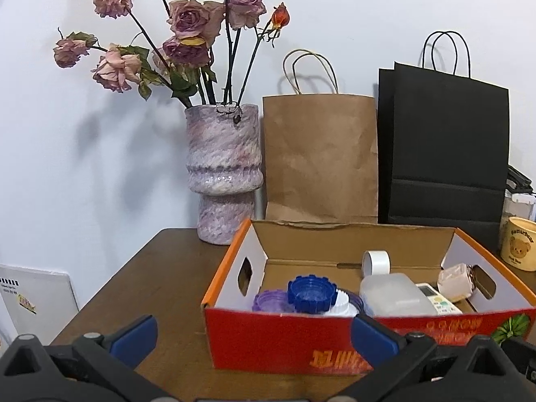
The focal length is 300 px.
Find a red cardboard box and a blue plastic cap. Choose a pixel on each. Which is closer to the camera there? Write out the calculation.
Red cardboard box: at (266, 254), depth ≈ 45.7 cm
Blue plastic cap: at (311, 294), depth ≈ 31.3 cm
Compare the depths: 31.3 < 45.7
Answer: blue plastic cap
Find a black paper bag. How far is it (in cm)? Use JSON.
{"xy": [442, 125], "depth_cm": 41.8}
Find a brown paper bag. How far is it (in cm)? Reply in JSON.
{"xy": [320, 138], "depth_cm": 50.0}
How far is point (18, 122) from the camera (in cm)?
60.0
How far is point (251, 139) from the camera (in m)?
0.483
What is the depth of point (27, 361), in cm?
7.3
